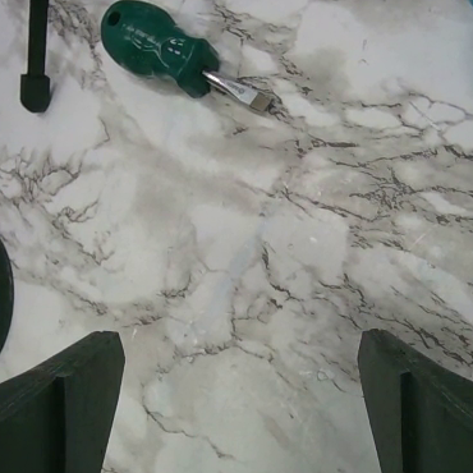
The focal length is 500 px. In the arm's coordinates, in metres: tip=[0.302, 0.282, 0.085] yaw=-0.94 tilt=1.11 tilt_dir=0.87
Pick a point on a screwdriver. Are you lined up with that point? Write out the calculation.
Screwdriver: at (142, 37)
Where the gripper would land, going straight down: (319, 350)
Gap right in the image ≈ -0.069 m
Gap up in the image ≈ 0.146 m
Image right, in the arm's axes = (cos(yaw), sin(yaw)) = (cos(-0.94), sin(-0.94)) = (0.590, -0.808)
Image up, in the arm's axes = (-sin(yaw), cos(yaw)) = (0.808, 0.590)
Move = gap right × image right + gap up × image up = -0.069 × (0.590, -0.808) + 0.146 × (0.808, 0.590) = (0.077, 0.142) m
New position = tip + move = (0.302, 0.282) + (0.077, 0.142) = (0.379, 0.424) m
Length of the move = √(0.077² + 0.142²) = 0.162 m
Lined up (within 0.02 m)? 0.162 ≥ 0.02, so no
